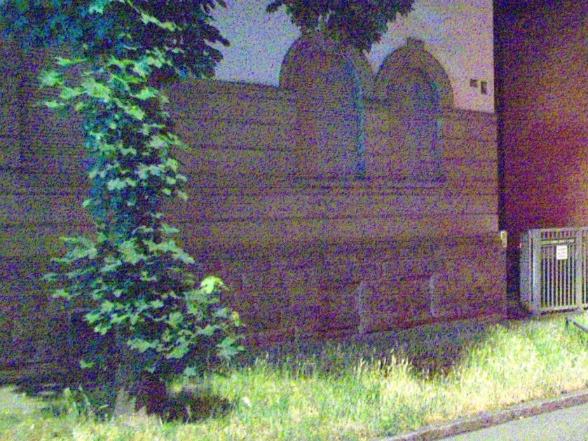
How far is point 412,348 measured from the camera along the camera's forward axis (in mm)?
7582

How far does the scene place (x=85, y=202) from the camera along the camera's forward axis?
16.5 feet

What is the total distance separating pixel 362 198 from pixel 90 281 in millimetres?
5211

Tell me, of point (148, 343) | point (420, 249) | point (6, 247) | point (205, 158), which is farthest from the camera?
point (420, 249)

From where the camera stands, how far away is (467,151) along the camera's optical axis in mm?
10763

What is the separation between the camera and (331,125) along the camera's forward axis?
31.3ft

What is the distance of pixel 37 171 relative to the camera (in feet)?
24.7

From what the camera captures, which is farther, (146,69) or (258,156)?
(258,156)

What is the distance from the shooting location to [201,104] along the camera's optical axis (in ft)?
27.4

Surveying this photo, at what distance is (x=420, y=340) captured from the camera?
30.1 feet

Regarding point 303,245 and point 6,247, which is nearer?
point 6,247

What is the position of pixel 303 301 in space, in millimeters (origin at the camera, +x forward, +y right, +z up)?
(9030, 137, -1010)

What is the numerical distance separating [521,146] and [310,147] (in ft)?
29.6

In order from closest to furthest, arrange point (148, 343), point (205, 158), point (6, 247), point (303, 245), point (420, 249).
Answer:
point (148, 343) → point (6, 247) → point (205, 158) → point (303, 245) → point (420, 249)

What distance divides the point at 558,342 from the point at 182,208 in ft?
15.3

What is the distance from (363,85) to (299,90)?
3.35 ft

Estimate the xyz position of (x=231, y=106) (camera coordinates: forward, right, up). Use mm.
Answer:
(8548, -719, 1310)

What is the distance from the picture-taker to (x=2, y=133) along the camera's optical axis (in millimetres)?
7256

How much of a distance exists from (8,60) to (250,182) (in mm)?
2852

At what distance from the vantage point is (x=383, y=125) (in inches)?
387

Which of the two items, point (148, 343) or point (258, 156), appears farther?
point (258, 156)

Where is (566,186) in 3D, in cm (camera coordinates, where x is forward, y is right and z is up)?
(1553, 635, 76)

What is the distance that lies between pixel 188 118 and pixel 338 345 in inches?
126
